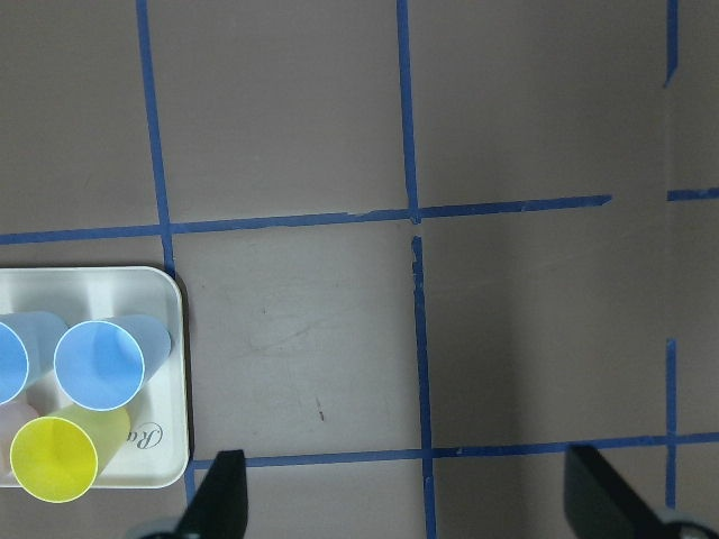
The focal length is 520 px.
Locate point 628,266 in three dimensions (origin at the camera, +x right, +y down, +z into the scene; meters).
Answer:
(0.250, -0.002, 0.491)

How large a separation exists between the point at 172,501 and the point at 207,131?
36.9 centimetres

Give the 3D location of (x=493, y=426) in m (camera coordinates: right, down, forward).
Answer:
(0.127, 0.155, 0.510)

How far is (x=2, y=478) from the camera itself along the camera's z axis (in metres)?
0.52

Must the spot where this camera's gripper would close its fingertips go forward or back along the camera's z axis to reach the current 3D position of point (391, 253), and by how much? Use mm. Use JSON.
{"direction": "forward", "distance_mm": 332}

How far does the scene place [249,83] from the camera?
47.7 centimetres

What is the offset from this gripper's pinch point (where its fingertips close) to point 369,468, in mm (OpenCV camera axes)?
(-7, 141, 357)

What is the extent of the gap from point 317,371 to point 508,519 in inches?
9.61

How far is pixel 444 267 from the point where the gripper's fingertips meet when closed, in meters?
0.34

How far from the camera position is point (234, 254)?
49.5 cm

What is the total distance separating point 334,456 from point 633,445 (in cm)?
29.5

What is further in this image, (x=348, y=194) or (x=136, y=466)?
(x=136, y=466)

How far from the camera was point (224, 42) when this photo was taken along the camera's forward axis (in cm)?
47.3

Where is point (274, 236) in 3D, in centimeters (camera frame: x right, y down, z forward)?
(-8.5, -3.1, 49.2)

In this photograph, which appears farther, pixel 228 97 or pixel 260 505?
pixel 260 505

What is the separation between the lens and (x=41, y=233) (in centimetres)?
49.5

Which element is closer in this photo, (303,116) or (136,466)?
(303,116)

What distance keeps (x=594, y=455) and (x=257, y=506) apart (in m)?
0.46

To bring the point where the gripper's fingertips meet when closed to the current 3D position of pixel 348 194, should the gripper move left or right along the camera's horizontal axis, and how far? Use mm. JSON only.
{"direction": "left", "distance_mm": 27}

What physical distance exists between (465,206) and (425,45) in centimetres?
15.0

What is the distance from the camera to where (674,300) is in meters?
0.49

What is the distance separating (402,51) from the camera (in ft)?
1.55

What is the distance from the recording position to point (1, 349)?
45.2 cm

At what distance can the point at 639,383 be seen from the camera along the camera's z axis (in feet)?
1.65

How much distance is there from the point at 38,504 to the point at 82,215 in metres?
0.30
